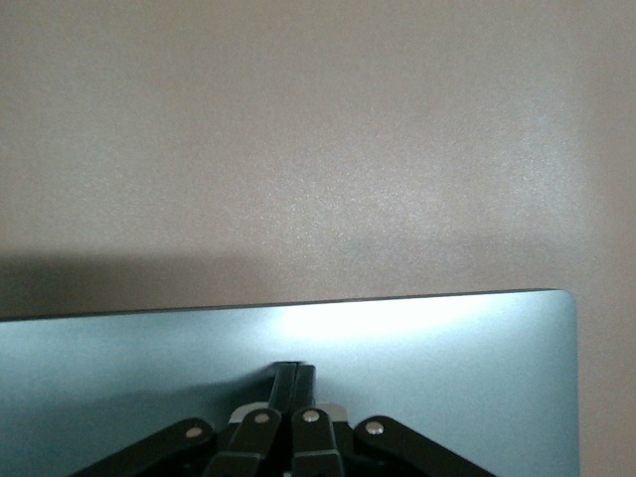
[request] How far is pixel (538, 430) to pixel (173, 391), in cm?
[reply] 17.9 cm
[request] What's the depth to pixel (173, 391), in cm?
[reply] 15.7 cm
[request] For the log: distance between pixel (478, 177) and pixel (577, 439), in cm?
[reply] 14.6 cm
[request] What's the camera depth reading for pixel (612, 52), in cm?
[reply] 21.2 cm
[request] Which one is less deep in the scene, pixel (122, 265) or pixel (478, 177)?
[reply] pixel (122, 265)
